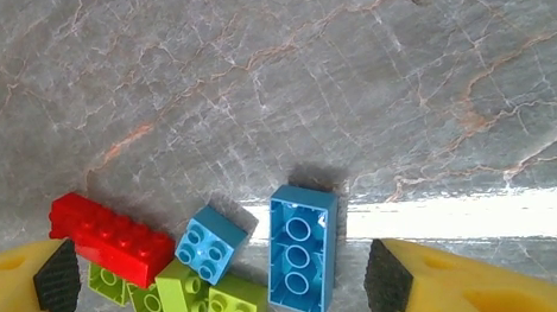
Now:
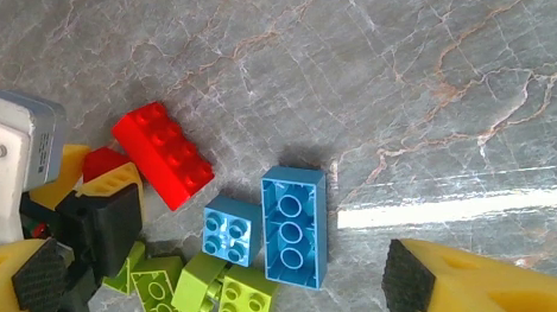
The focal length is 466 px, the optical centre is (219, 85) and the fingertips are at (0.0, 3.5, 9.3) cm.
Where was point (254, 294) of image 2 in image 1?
[240, 305]
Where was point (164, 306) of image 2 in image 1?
out of view
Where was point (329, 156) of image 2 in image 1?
[342, 178]
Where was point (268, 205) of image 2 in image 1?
[275, 227]
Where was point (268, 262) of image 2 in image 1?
[272, 285]
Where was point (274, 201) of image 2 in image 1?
[282, 222]
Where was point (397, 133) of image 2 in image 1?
[417, 160]
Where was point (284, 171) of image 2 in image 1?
[294, 192]
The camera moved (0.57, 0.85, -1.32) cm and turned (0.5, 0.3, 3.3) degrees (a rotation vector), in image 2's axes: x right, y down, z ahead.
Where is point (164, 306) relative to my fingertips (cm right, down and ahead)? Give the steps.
Match in image 1: out of view, so can't triangulate
Depth by eye ≈ 31.9 cm
Right of the camera ≈ -3.8 cm
Down from the camera ≈ 15.3 cm
Offset = (right, down, depth) - fingertips = (-3.8, 15.3, 31.9) - (0.0, 3.5, 9.3) = (-3.8, 11.8, 22.6) cm
Between the fingers? no
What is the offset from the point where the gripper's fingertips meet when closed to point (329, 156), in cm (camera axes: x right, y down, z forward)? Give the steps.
Match in image 1: (342, 178)
Lens distortion: small
With the camera's turn undone = (342, 178) rotated by (-0.5, -0.3, -3.3) degrees = (345, 175)
Shift in y = 175 - 156 = 19 px
Pixels from centre = 175 - 85 = 90 px
Depth = (focal length · move down - pixels from centre · move ahead) / shift = (466 · 0.85 - 90 · (-1.32)) / 19 = (396.1 - (-118.8)) / 19 = 514.9 / 19 = 27.1 cm
Right of the camera = (x - centre x) · depth / focal length = (329 - 219) · 27.1 / 466 = 6.4 cm
Down from the camera = (y - centre y) · depth / focal length = (156 - 85) · 27.1 / 466 = 4.1 cm
Offset = (right, down, depth) - fingertips = (6.4, 4.1, 27.1) - (0.0, 3.5, 9.3) = (6.4, 0.6, 17.8) cm
Between the fingers? no
